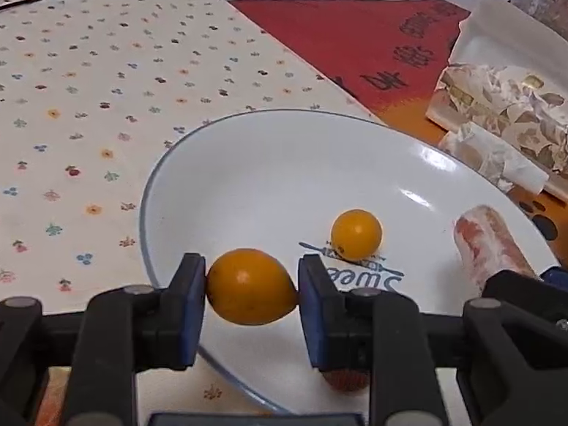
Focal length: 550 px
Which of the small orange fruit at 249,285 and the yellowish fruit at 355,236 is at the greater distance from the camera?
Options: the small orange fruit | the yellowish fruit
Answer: the yellowish fruit
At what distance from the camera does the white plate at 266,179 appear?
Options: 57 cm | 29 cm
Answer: 29 cm
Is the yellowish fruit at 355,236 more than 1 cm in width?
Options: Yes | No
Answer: Yes
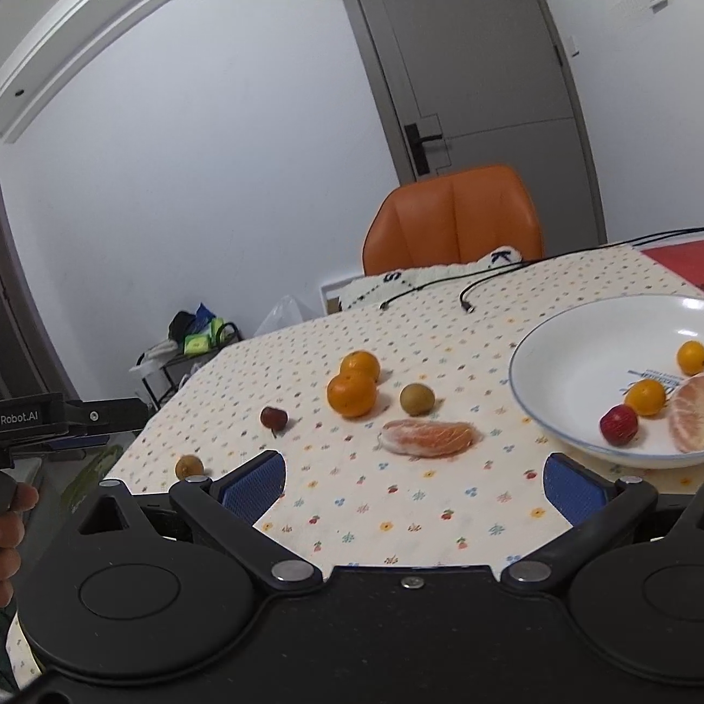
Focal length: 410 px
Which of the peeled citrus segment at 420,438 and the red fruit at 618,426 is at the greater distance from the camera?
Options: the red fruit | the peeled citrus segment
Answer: the peeled citrus segment
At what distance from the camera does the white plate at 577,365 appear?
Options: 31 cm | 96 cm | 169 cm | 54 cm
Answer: 31 cm
